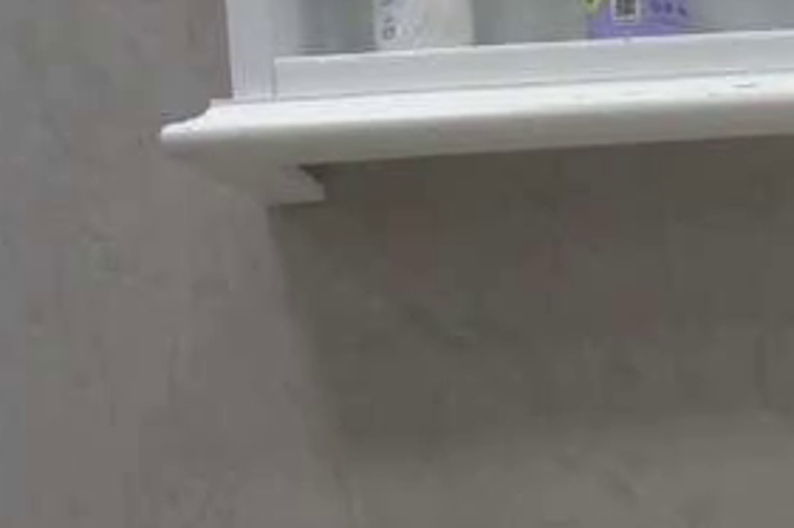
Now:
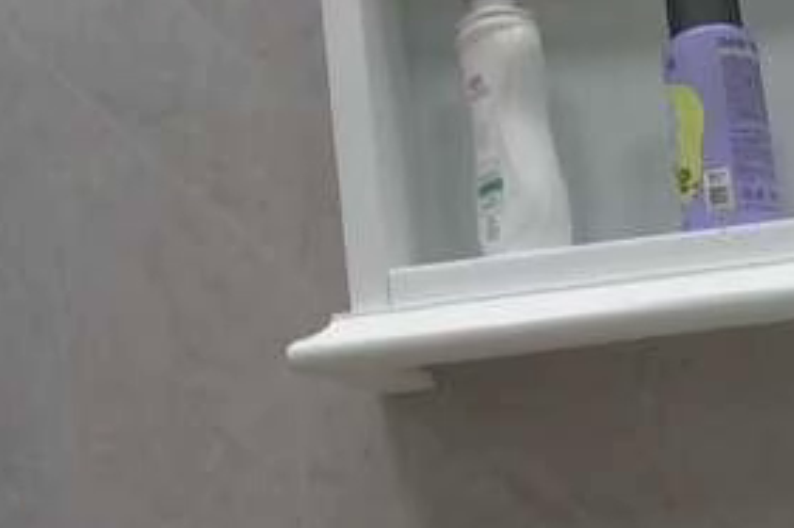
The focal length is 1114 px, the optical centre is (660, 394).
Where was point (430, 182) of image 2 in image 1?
out of view
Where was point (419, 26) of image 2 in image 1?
out of view
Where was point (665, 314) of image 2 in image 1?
[561, 121]
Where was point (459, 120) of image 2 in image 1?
out of view
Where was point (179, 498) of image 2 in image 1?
[52, 301]
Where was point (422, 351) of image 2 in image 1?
[305, 144]
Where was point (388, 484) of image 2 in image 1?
[274, 297]
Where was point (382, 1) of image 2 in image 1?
out of view
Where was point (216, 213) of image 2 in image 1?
out of view
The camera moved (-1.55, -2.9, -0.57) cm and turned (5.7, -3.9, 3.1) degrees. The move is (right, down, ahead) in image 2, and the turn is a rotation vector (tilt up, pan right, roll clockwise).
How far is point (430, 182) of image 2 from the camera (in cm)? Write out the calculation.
Match in image 1: out of view, so can't triangulate
Depth by eye ≈ 57.1 cm
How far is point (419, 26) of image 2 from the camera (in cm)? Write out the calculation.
Match in image 1: out of view, so can't triangulate
Depth by eye ≈ 58.1 cm
